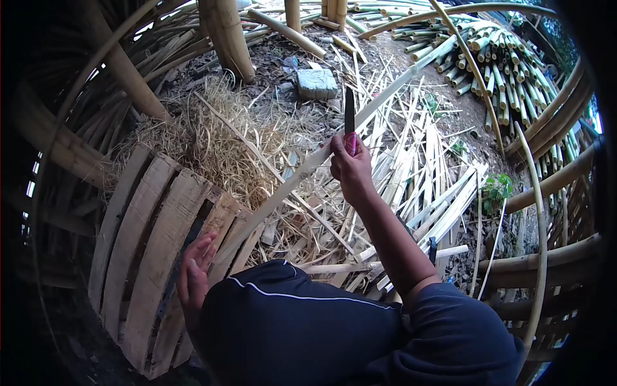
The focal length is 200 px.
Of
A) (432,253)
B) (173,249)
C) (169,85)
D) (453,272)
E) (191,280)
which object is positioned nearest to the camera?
(191,280)

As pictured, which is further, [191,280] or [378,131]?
[378,131]

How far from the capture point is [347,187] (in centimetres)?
35.2

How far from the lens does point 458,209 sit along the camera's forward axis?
0.674 meters

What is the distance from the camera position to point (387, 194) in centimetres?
72.0

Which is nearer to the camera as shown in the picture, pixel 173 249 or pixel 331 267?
pixel 173 249

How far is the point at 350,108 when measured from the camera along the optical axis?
1.123 ft

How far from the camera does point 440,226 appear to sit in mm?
626

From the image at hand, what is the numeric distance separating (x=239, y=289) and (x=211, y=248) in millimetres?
167

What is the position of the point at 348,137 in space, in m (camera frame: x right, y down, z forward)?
(0.083, -0.089, 0.360)

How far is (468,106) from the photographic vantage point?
111.4 centimetres

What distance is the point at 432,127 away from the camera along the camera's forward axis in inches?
36.07

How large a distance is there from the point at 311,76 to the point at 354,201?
84.7 cm

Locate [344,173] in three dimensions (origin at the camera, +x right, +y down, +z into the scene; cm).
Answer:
(7.1, -2.0, 34.5)

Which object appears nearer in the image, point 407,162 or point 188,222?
point 188,222

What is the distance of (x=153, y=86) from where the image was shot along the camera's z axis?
1.005m

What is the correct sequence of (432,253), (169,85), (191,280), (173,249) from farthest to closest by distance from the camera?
(169,85)
(432,253)
(173,249)
(191,280)

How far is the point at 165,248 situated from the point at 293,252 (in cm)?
43.1

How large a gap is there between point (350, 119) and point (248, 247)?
1.557 ft

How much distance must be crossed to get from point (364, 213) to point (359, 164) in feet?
0.298

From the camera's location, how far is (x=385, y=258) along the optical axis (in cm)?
35.1

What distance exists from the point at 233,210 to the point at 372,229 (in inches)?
11.38

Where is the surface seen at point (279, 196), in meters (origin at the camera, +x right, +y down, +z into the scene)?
(-0.046, 0.021, 0.356)
